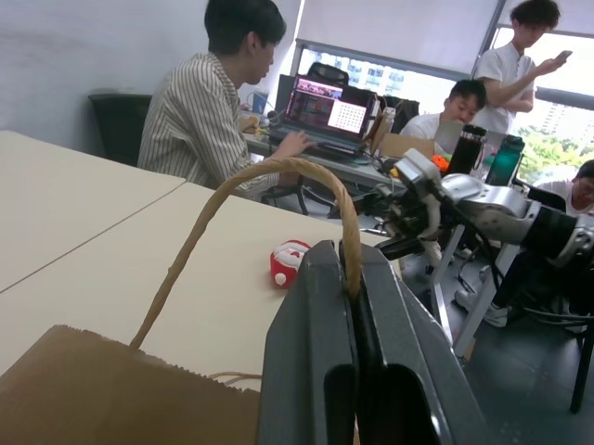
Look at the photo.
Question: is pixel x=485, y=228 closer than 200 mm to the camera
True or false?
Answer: False

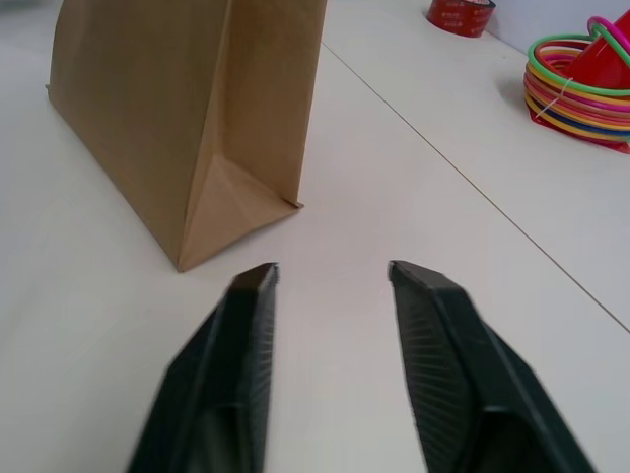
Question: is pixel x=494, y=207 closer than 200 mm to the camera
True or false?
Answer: False

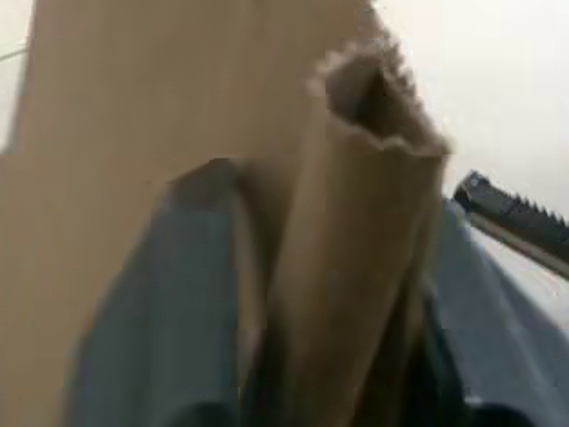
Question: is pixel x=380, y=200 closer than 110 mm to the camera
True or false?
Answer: True

